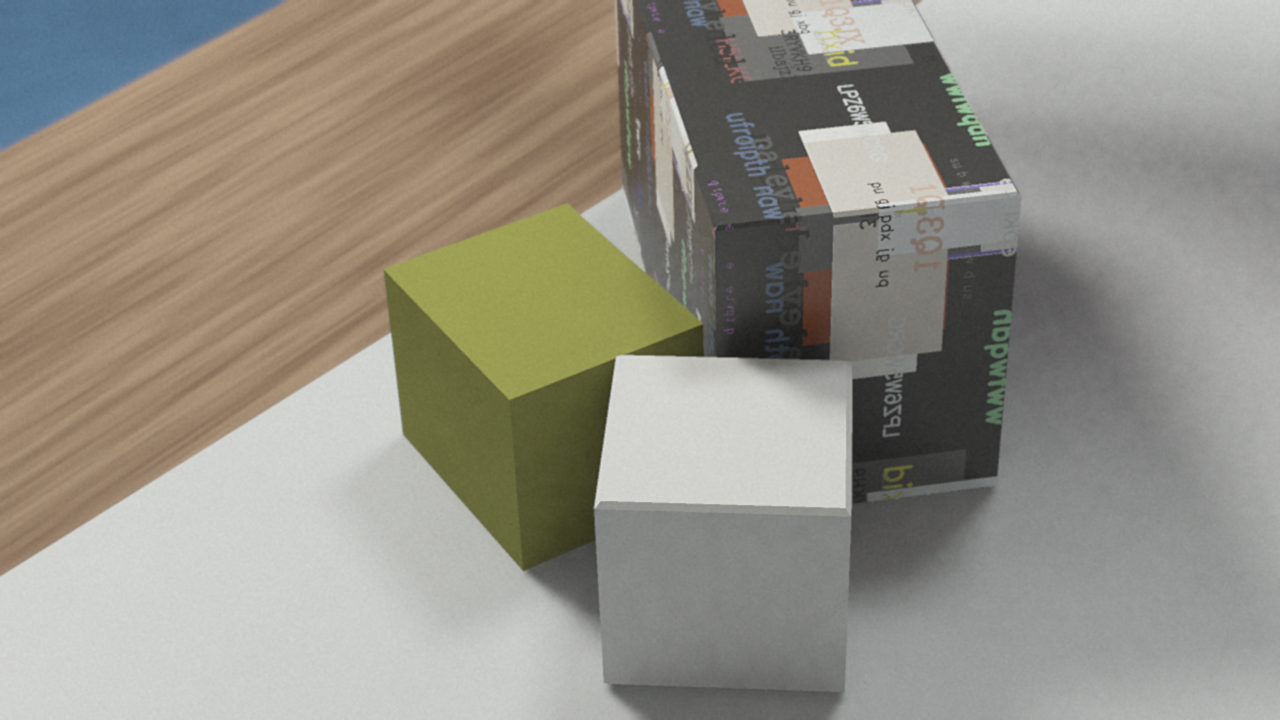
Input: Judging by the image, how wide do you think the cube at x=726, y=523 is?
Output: 1.9 inches.
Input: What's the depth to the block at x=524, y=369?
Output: 18.2 inches.
